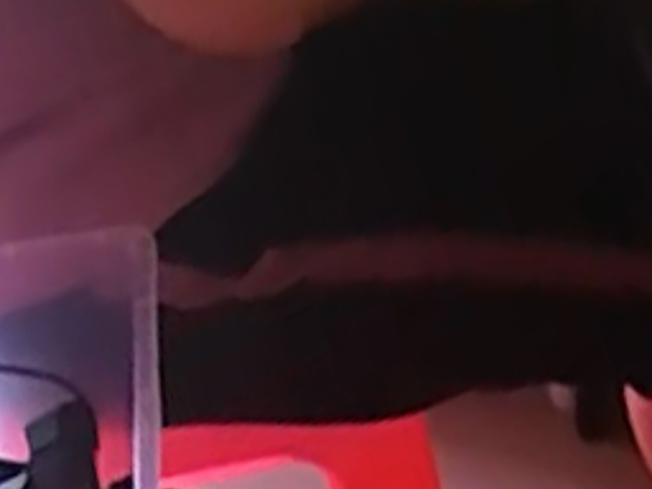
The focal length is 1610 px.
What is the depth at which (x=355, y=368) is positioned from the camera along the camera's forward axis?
96.1 centimetres

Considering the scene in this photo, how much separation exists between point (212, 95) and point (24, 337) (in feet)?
0.522

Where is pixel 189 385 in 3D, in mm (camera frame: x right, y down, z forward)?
(-76, 79, 912)

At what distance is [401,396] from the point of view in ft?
3.253

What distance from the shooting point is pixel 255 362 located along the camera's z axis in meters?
0.921

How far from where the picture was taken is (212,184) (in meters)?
0.906

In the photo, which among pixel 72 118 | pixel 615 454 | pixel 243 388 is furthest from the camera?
pixel 615 454

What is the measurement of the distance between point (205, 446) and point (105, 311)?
15.4cm

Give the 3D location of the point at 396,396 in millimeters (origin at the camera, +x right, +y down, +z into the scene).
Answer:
(43, 93, 989)

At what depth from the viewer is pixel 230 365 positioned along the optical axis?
3.000 feet

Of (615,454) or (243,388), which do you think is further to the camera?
(615,454)

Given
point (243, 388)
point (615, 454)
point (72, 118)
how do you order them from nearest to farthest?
1. point (72, 118)
2. point (243, 388)
3. point (615, 454)

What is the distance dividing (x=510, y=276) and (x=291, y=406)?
0.151m

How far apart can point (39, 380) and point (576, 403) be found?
0.813 metres

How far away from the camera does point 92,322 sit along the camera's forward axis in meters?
0.830

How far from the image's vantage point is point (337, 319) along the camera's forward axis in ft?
3.034

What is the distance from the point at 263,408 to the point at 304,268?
0.109 m

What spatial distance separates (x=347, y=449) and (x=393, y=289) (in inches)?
4.54

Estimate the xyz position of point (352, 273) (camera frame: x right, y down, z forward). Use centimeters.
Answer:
(1.5, 1.6, 90.3)

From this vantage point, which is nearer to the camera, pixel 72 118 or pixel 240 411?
pixel 72 118

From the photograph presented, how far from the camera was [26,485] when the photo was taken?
0.782 metres

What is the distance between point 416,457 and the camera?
1.014 metres

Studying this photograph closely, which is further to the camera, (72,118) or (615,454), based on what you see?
(615,454)
